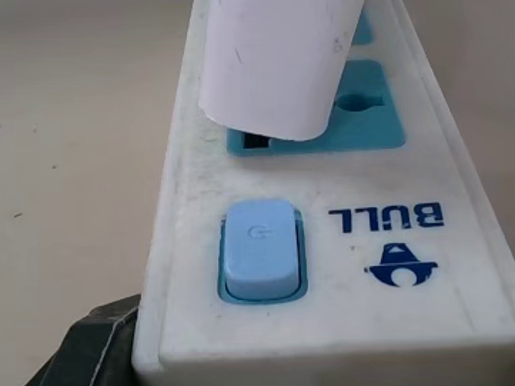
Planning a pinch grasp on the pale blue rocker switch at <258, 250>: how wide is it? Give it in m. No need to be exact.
0.01 meters
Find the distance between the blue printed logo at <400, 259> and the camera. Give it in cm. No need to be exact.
8 centimeters
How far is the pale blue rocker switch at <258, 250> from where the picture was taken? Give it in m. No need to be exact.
0.08 meters
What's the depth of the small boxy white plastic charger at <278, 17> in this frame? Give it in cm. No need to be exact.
8 centimeters
